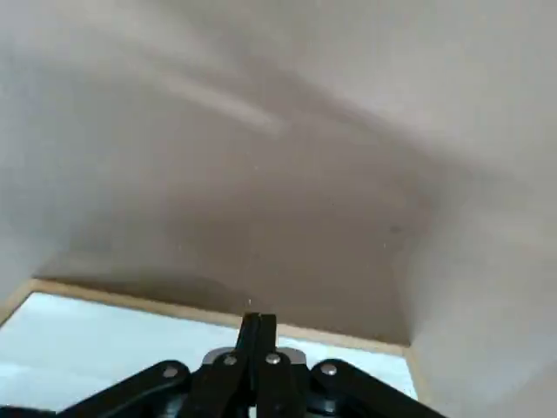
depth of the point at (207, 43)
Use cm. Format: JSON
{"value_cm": 18.4}
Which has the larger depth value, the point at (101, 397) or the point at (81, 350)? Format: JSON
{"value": "point at (81, 350)"}
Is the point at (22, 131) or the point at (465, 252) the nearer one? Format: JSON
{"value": "point at (22, 131)"}
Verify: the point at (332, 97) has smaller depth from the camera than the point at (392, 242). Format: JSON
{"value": true}
